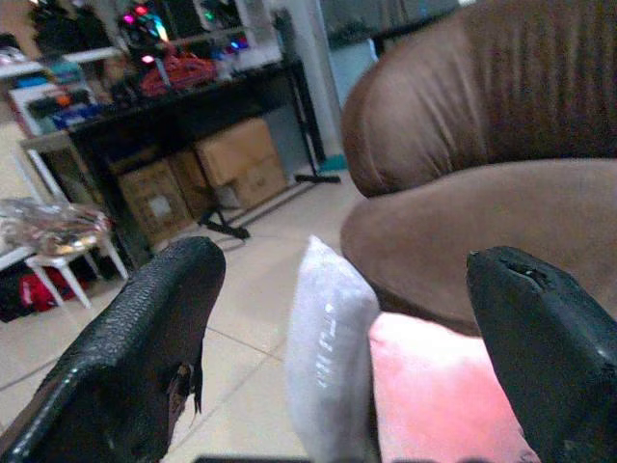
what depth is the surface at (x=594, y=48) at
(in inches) About 29.3in from the camera.
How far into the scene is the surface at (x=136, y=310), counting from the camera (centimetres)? That's 6.5cm.
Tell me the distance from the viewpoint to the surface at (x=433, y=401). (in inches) 19.5in, roughly.
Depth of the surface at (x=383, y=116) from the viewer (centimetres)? It's roughly 85.4cm from the lens.
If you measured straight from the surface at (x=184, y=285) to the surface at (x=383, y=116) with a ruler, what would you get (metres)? It comes to 0.840m.
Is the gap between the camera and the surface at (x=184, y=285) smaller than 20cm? yes
